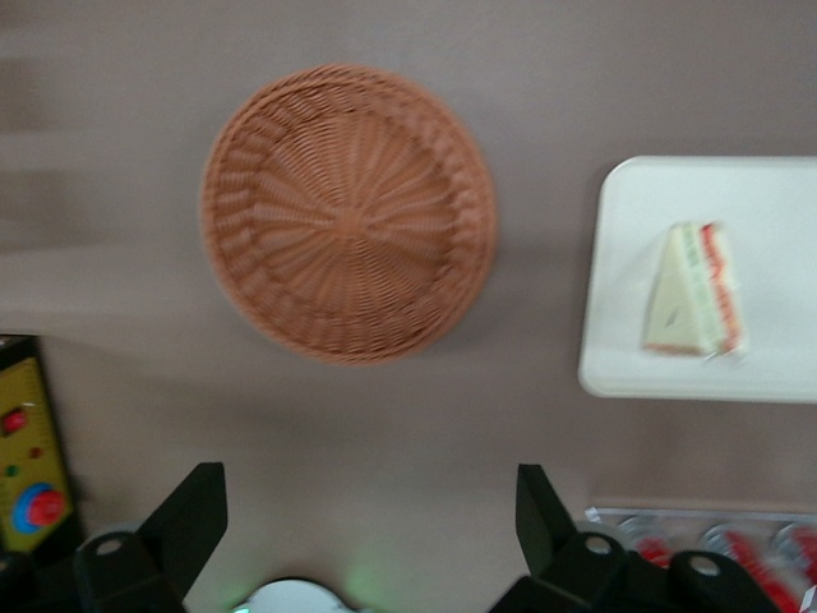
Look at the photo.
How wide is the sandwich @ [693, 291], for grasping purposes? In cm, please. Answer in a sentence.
I'd estimate 8.0 cm.

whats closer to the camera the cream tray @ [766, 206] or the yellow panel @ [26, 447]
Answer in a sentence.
Pretty sure it's the cream tray.

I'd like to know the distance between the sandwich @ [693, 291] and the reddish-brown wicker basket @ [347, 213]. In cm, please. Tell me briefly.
Estimated: 37.4 cm.

